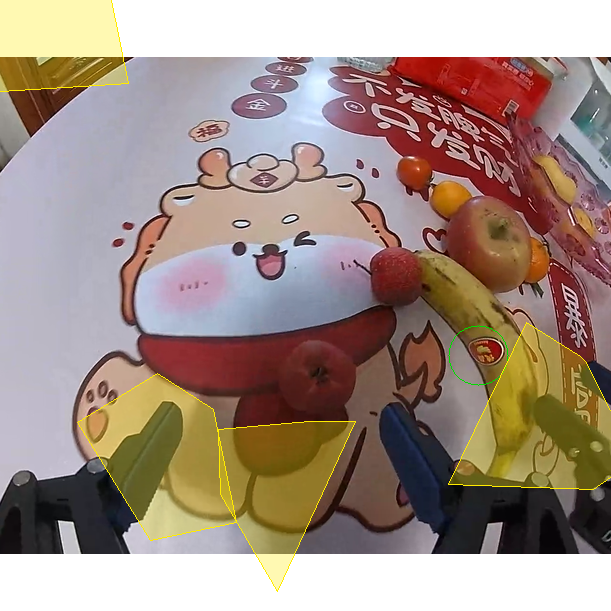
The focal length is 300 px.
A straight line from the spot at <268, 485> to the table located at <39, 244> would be 232 millimeters long.
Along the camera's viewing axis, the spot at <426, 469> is 70 millimeters out.
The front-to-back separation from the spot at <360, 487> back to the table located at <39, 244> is 25 millimeters.
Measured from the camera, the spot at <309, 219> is 189 millimeters away.
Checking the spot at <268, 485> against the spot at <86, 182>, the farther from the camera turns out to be the spot at <86, 182>.
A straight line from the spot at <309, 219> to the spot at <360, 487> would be 162 millimeters long.
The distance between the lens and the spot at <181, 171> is 194 millimeters.
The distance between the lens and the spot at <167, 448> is 87 millimeters.
